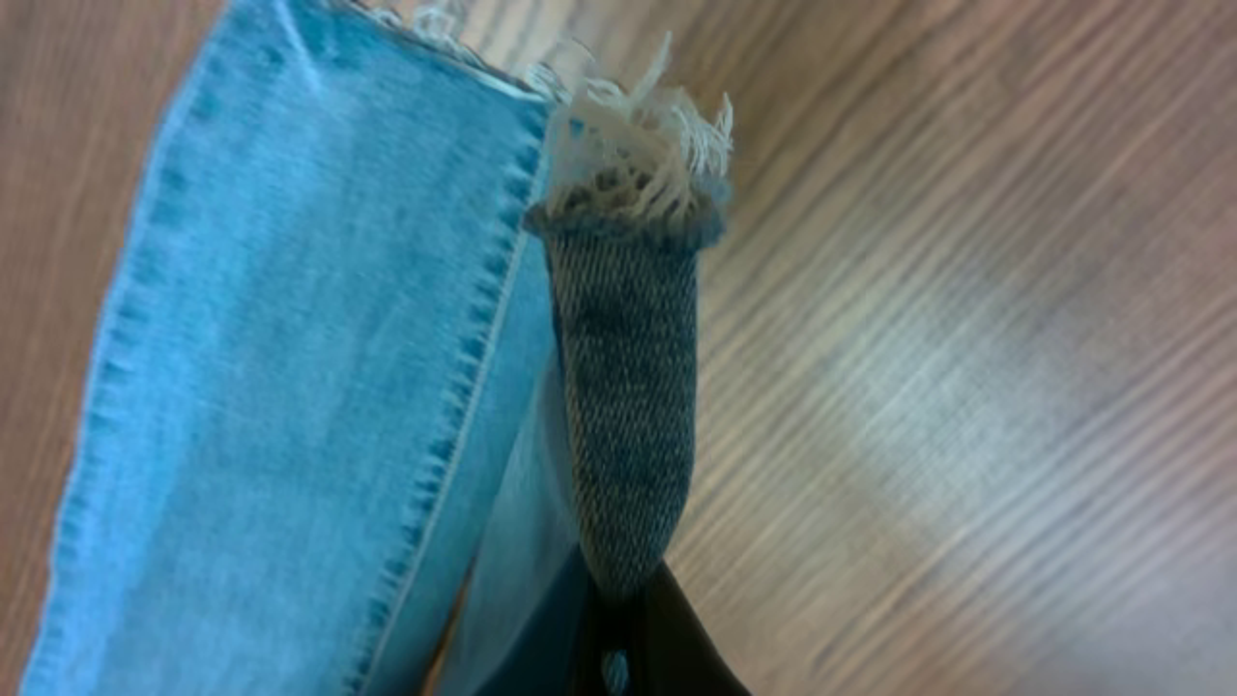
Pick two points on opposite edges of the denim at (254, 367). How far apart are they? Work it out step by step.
Actual size: about 16.1 cm
Opposite edges: (97, 328), (517, 433)
Size in the image = sqrt((517 - 97)^2 + (433 - 328)^2) = 433 px
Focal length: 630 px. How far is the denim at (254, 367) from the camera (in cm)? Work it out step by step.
Distance = focal length * actual size / size in the image = 630 * 16.1 / 433 = 23.4 cm
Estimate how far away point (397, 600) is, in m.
0.28
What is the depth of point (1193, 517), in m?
0.24
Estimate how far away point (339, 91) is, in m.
0.19
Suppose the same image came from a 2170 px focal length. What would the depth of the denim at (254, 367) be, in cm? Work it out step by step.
Distance = focal length * actual size / size in the image = 2170 * 16.1 / 433 = 80.7 cm
